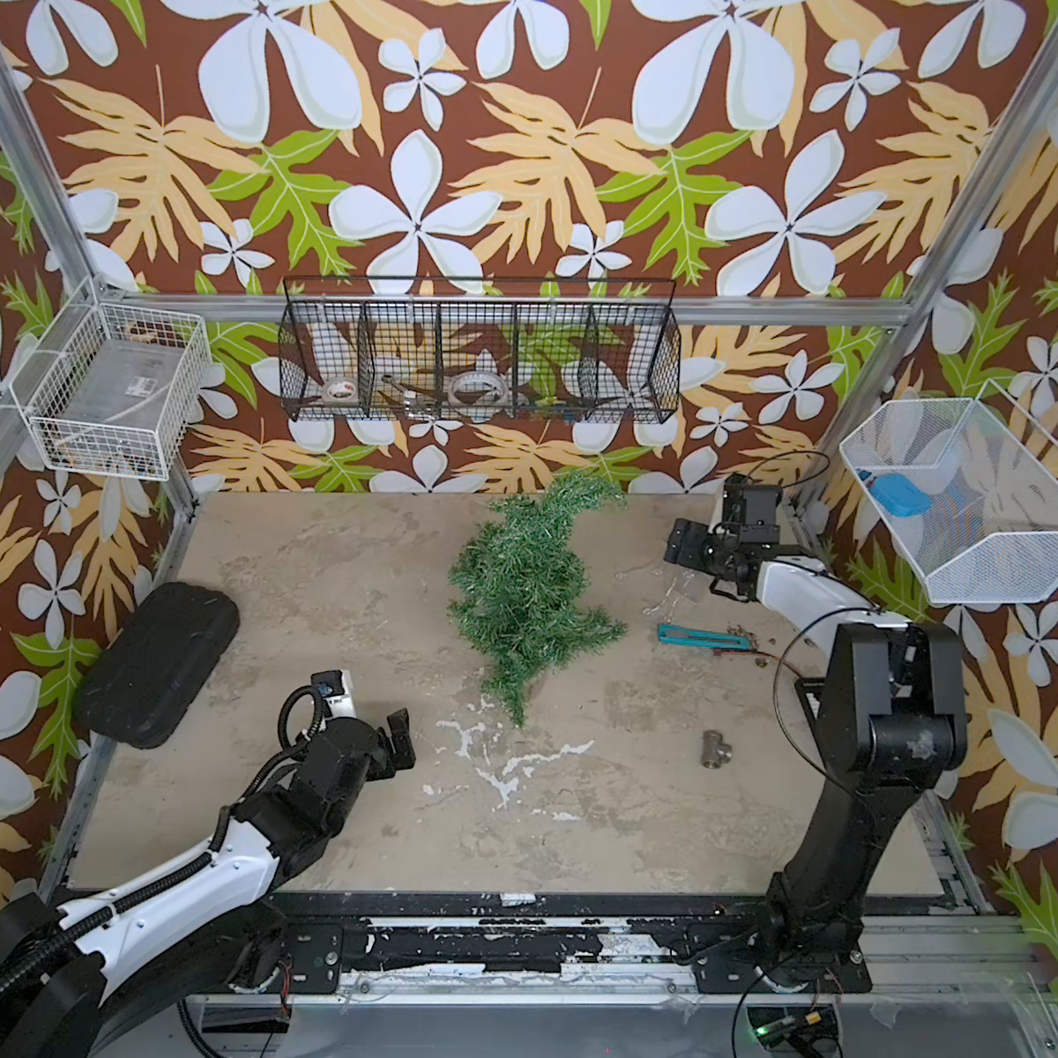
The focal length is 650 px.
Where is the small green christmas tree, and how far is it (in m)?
(521, 580), 0.701 m
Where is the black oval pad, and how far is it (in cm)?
(137, 689), 90.9 cm
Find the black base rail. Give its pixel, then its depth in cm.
(733, 942), 76.5 cm
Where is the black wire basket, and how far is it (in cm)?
(368, 350), 98.4 cm
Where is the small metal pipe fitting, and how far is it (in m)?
(715, 751), 0.901 m
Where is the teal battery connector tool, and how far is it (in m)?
(683, 637), 1.032 m
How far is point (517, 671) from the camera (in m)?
0.776
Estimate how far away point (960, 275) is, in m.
0.893
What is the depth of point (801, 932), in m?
0.647
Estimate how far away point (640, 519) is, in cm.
121.8
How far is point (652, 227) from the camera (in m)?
0.876
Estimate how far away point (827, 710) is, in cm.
56.9
